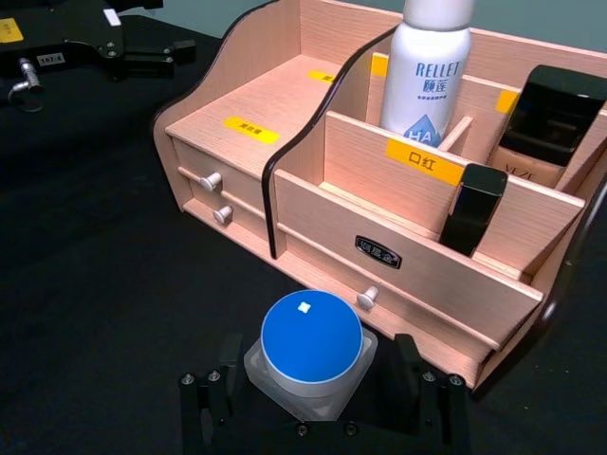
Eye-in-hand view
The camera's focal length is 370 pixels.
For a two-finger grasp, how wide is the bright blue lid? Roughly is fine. Looks like 53 millimeters.
